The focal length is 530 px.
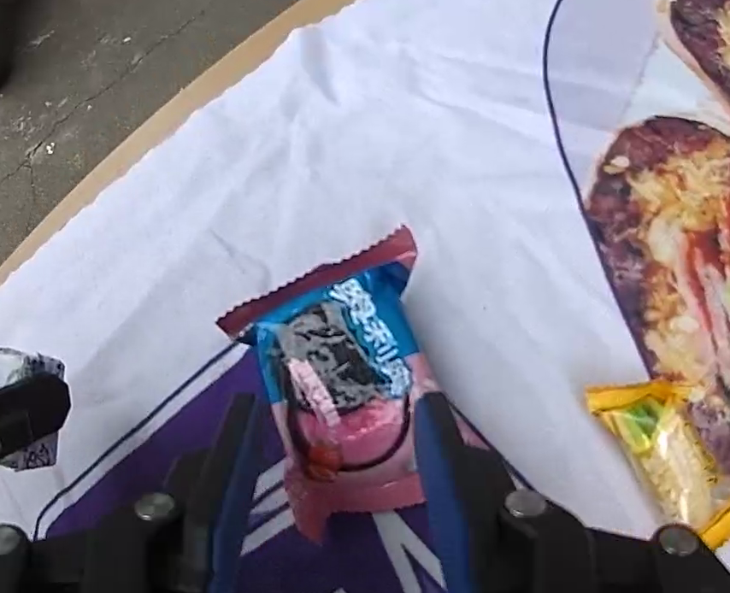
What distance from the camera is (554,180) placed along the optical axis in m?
0.178

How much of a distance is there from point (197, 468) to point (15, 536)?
0.036 metres

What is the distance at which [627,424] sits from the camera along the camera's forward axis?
13.2 cm

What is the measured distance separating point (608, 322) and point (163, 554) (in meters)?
0.145

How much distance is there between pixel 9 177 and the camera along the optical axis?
1063 mm

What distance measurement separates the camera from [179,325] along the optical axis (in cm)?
18.5

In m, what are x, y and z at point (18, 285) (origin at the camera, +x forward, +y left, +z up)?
(0.208, 0.162, 0.003)

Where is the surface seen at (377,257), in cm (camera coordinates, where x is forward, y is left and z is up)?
(15.4, -0.4, 1.1)

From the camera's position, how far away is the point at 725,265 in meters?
0.156

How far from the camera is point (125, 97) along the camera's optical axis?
106.7 centimetres

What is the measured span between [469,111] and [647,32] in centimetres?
10.2

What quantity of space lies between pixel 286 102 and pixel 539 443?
167mm

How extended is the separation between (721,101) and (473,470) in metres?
0.197

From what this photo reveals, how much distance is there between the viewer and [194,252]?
0.639 feet

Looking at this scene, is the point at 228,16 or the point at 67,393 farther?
the point at 228,16

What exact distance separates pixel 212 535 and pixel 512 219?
14.3cm

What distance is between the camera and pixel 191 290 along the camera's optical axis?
18.9 centimetres

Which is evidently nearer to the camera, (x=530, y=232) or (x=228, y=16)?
(x=530, y=232)

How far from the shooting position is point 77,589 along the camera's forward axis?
6.1cm

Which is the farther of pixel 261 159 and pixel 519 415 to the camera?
pixel 261 159

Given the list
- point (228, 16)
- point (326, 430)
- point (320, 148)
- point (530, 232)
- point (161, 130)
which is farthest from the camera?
point (228, 16)

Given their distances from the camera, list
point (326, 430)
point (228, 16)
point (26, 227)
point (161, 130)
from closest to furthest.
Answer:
point (326, 430), point (161, 130), point (26, 227), point (228, 16)

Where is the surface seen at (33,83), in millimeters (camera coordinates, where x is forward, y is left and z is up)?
(1176, 932, 595)
